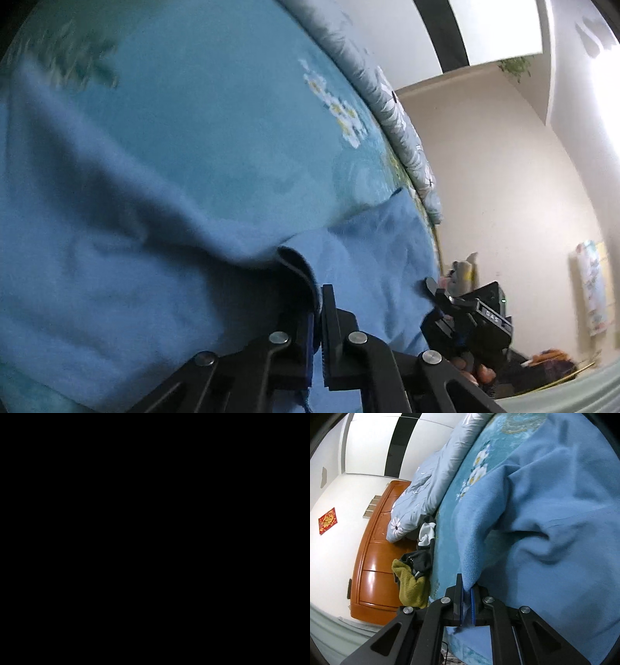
what's the gap in depth from the olive towel seen at <408, 585> to the orange wooden headboard seen at <374, 560>
(Unit: centimeters) Answer in JSON.
Answer: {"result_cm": 29.0}
I'm trying to tell which is farther from the camera, the bed cover seen at <449, 529> or pixel <548, 542>. Answer in JSON.
Answer: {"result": "bed cover seen at <449, 529>"}
depth of pixel <444, 573>
(Unit: centimeters) Answer in JSON.
Answer: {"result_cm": 39.8}
The olive towel seen at <408, 585> is how far from the orange wooden headboard seen at <374, 560>? (Unit: centimeters) Answer in JSON.
Answer: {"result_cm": 57.8}
If I'm looking through this camera, how far away is the grey-blue flowered quilt seen at <430, 484>? (Unit: centimeters) Answer in JSON.
Answer: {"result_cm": 64.1}
What's the range from the camera to pixel <429, 467>? (Unit: centimeters) Answer in JSON.
Answer: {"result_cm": 87.7}
Would you say pixel <521, 495> is behind pixel <437, 559>, depth-wise, from the camera's view? Answer in JSON.
Answer: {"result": false}
depth of pixel <524, 555>
(Unit: centimeters) Answer in JSON.
Answer: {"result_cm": 12.0}
